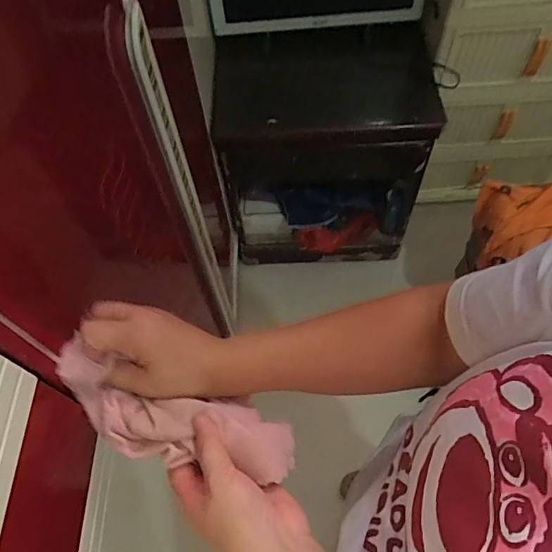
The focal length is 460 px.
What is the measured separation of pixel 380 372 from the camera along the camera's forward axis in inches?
16.15

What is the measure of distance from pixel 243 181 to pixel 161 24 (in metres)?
0.603

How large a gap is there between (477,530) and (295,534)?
12.3 cm

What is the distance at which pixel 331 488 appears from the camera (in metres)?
1.429

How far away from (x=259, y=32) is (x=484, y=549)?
138.6 centimetres

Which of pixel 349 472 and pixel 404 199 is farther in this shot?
pixel 404 199

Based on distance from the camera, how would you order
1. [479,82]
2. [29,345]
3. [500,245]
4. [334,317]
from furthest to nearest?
[479,82] → [500,245] → [334,317] → [29,345]

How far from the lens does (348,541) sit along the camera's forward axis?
1.414 feet

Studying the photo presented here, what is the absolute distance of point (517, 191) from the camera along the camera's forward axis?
123.4cm

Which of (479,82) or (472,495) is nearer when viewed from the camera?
(472,495)

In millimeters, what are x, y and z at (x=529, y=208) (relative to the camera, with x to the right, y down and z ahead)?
(669, -179, 1218)

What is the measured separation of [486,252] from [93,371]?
105.3 centimetres

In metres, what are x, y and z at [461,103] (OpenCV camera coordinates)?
(0.575, -0.534, 1.433)

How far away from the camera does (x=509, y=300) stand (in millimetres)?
337

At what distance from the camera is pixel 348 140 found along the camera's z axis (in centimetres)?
125.6

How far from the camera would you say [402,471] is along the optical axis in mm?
401

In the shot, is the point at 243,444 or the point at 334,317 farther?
the point at 334,317

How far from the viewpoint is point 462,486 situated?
0.282 metres

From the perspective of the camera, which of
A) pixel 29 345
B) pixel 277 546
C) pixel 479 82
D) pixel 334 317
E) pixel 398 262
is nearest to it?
pixel 277 546

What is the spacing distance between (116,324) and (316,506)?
1261 mm

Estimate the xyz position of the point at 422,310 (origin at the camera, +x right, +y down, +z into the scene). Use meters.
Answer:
(0.129, 0.031, 0.408)

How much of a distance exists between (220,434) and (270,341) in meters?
0.090

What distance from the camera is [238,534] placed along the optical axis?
307mm
